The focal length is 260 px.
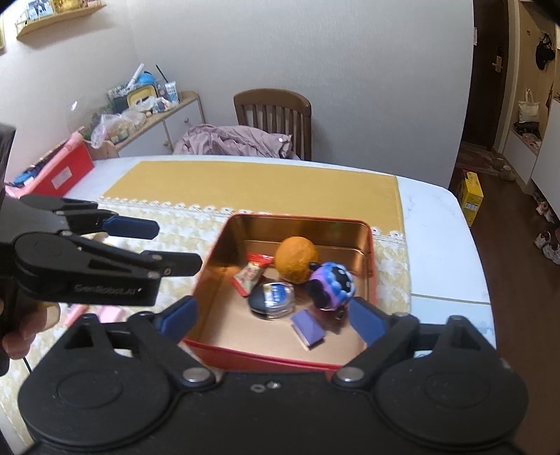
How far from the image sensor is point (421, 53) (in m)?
0.72

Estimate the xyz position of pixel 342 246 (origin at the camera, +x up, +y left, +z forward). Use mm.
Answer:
(-9, -91, 339)

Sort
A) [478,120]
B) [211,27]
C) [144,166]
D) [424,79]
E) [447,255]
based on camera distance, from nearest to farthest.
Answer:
1. [447,255]
2. [144,166]
3. [424,79]
4. [211,27]
5. [478,120]

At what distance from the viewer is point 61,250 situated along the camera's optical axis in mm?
102

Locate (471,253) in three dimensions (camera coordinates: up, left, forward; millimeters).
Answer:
(-22, -306, 320)

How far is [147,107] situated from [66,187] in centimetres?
54.6

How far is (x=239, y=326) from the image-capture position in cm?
28.7

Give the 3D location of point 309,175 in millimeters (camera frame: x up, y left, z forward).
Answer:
(125, -68, 496)

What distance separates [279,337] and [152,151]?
37.25 inches

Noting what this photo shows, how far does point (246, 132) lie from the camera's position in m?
1.02

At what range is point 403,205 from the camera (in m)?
0.41

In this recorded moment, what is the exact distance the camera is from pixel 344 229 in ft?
1.04

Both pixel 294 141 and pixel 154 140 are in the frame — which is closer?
pixel 154 140

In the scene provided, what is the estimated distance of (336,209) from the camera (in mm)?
416

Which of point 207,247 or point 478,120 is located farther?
point 478,120

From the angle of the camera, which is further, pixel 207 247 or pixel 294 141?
pixel 294 141

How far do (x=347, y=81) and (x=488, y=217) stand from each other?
1.34m

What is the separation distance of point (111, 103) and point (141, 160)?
56.2 cm

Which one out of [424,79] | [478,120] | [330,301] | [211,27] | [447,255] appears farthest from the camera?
[478,120]

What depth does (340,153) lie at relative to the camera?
3.873 feet

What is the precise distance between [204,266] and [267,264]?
7.9 cm

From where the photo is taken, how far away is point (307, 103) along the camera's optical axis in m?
0.86

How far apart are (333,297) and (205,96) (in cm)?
125.1
